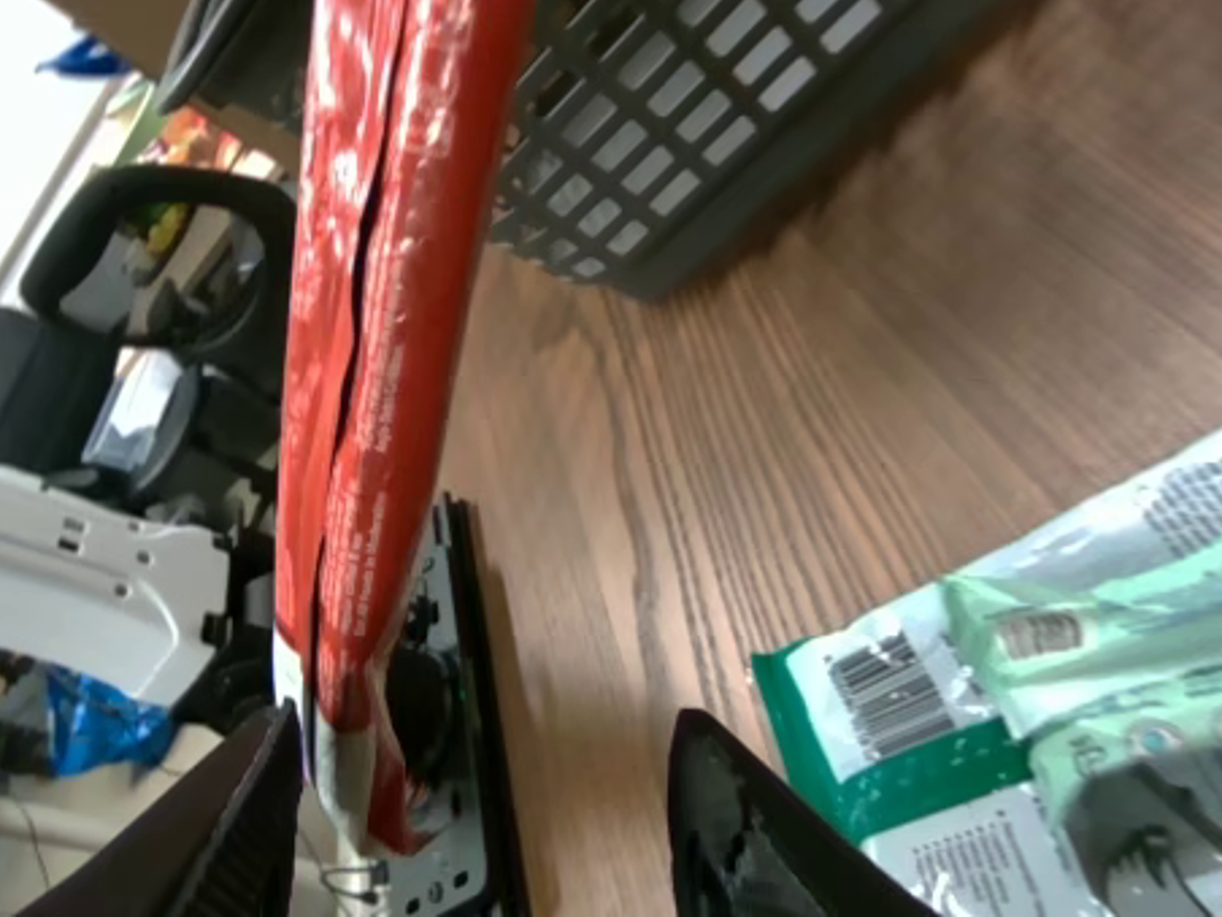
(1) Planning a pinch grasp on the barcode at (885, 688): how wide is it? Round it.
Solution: Just about 3 cm.
